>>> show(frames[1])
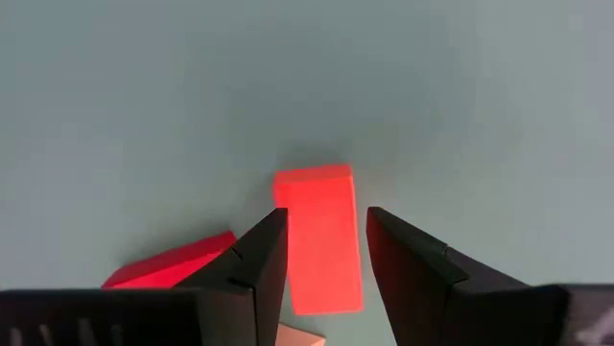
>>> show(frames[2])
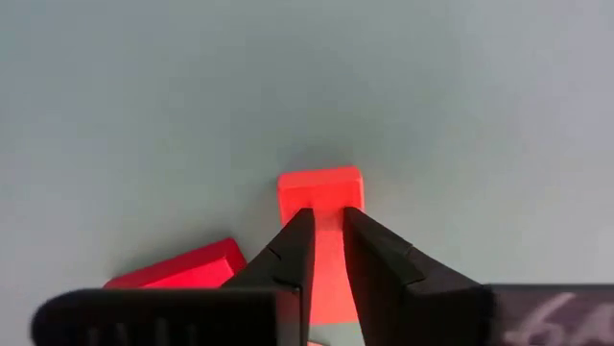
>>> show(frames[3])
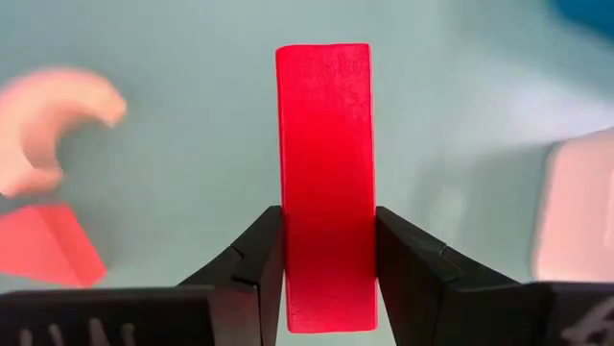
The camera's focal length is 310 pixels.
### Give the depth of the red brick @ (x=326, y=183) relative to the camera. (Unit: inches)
3.5 inches

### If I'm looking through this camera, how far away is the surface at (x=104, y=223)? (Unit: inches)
6.1 inches

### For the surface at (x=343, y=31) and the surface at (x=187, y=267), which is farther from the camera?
the surface at (x=343, y=31)

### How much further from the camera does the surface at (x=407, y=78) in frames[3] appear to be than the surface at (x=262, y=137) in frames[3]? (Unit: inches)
1.1 inches

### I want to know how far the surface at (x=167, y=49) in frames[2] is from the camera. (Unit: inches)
3.8 inches

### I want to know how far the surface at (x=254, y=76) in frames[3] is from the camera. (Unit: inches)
7.1 inches

